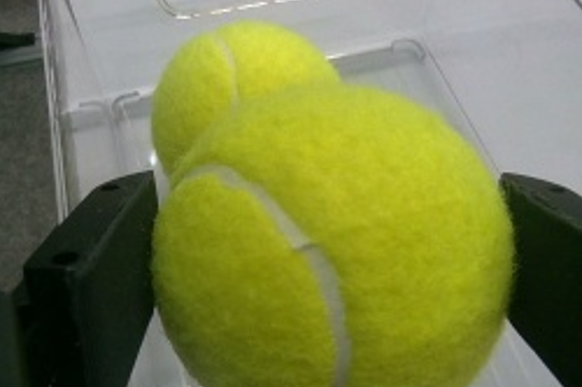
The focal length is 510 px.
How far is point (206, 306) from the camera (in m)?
0.089
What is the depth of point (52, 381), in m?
0.080
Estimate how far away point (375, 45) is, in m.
0.246
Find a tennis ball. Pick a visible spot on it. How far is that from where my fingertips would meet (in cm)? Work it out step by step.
Where the fingertips would meet: at (315, 229), depth ~ 10.8 cm
Tennis ball: at (331, 236), depth ~ 7.9 cm
Forward = object depth - fingertip depth = 7.9 - 10.8 = -2.9 cm
Right of the fingertips ~ 0.1 cm
Down from the fingertips ~ 0.2 cm
Distance = sqrt(forward**2 + right**2 + down**2) = sqrt((-2.9)**2 + 0.1**2 + 0.2**2) = 2.9 cm
